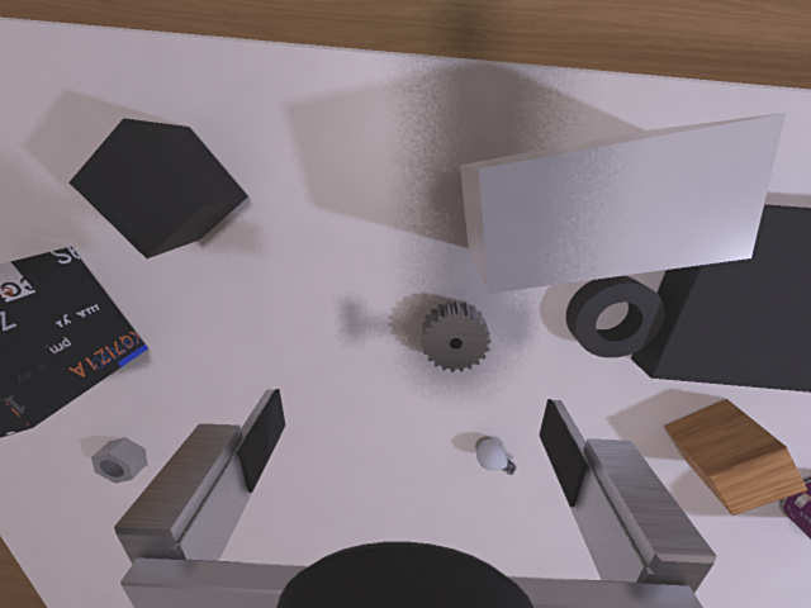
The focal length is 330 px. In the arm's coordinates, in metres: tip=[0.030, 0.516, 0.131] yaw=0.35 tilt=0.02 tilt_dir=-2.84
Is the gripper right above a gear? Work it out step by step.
Gear: pixel (455, 327)
Spot straight below the gripper: (419, 291)
Error right in the image ≈ 0.028 m
Error up in the image ≈ -0.018 m
Image right, in the arm's axes = (cos(yaw), sin(yaw)) = (cos(0.35), sin(0.35)) = (0.939, 0.343)
Image up, in the arm's axes = (-sin(yaw), cos(yaw)) = (-0.343, 0.939)
Move = error right × image right + error up × image up = 0.028 × (0.939, 0.343) + (-0.018) × (-0.343, 0.939) = (0.032, -0.007) m
New position = tip + move = (0.030, 0.516) + (0.032, -0.007) = (0.062, 0.509) m
Distance to move = √(0.032² + (-0.007)²) = 0.033 m
Lined up (within 0.02 m)? 0.033 ≥ 0.02, so no
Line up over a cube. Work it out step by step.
Cube: pixel (157, 185)
Spot straight below the gripper: (419, 291)
Error right in the image ≈ -0.148 m
Error up in the image ≈ 0.079 m
Image right, in the arm's axes = (cos(yaw), sin(yaw)) = (cos(0.35), sin(0.35)) = (0.939, 0.343)
Image up, in the arm's axes = (-sin(yaw), cos(yaw)) = (-0.343, 0.939)
Move = error right × image right + error up × image up = -0.148 × (0.939, 0.343) + 0.079 × (-0.343, 0.939) = (-0.166, 0.023) m
New position = tip + move = (0.030, 0.516) + (-0.166, 0.023) = (-0.136, 0.539) m
Distance to move = √((-0.166)² + 0.023²) = 0.168 m
Lined up before moving (within 0.02 m)? 0.168 ≥ 0.02, so no
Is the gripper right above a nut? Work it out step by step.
Nut: pixel (122, 455)
Spot straight below the gripper: (419, 291)
Error right in the image ≈ -0.291 m
Error up in the image ≈ -0.183 m
Image right, in the arm's axes = (cos(yaw), sin(yaw)) = (cos(0.35), sin(0.35)) = (0.939, 0.343)
Image up, in the arm's axes = (-sin(yaw), cos(yaw)) = (-0.343, 0.939)
Move = error right × image right + error up × image up = -0.291 × (0.939, 0.343) + (-0.183) × (-0.343, 0.939) = (-0.210, -0.272) m
New position = tip + move = (0.030, 0.516) + (-0.210, -0.272) = (-0.180, 0.244) m
Distance to move = √((-0.210)² + (-0.272)²) = 0.344 m
Lined up (within 0.02 m)? 0.344 ≥ 0.02, so no
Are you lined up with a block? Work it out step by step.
Block: pixel (620, 204)
Spot straight below the gripper: (419, 291)
Error right in the image ≈ 0.085 m
Error up in the image ≈ 0.080 m
Image right, in the arm's axes = (cos(yaw), sin(yaw)) = (cos(0.35), sin(0.35)) = (0.939, 0.343)
Image up, in the arm's axes = (-sin(yaw), cos(yaw)) = (-0.343, 0.939)
Move = error right × image right + error up × image up = 0.085 × (0.939, 0.343) + 0.080 × (-0.343, 0.939) = (0.052, 0.104) m
New position = tip + move = (0.030, 0.516) + (0.052, 0.104) = (0.082, 0.620) m
Distance to move = √(0.052² + 0.104²) = 0.116 m
Lined up (within 0.02 m)? 0.116 ≥ 0.02, so no
